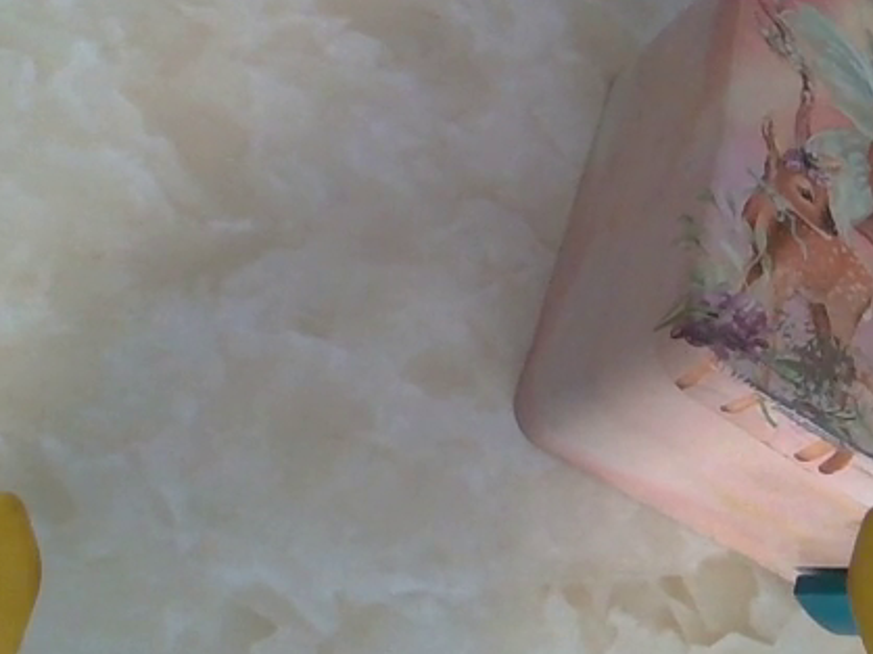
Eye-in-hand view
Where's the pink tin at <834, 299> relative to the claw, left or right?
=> Right.
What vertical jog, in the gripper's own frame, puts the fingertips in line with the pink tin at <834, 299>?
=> Down: 3.5 cm.
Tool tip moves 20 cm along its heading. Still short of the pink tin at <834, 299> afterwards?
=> No.
